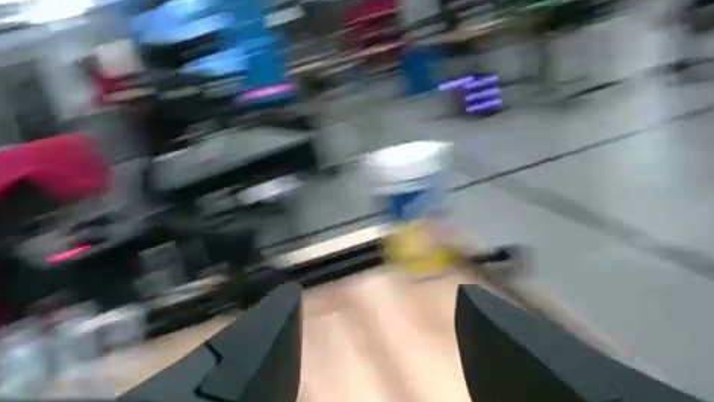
(1) Is the spot at pixel column 705, row 114 nearer the camera than the spot at pixel column 490, row 130 is?
Solution: yep
(2) how far away is the spot at pixel column 646, row 56 from the camera in this shot
Solution: Somewhere near 5.3 m.
(3) Which is further off, the spot at pixel column 8, row 2 or the spot at pixel column 530, row 333?
Solution: The spot at pixel column 8, row 2 is more distant.
(4) Depth of the spot at pixel column 480, row 150 from the viewer?
Solution: The camera is 4.5 m from the spot at pixel column 480, row 150.
(5) Estimate the distance from the camera to the spot at pixel column 580, row 239.
Solution: Its depth is about 2.7 m.
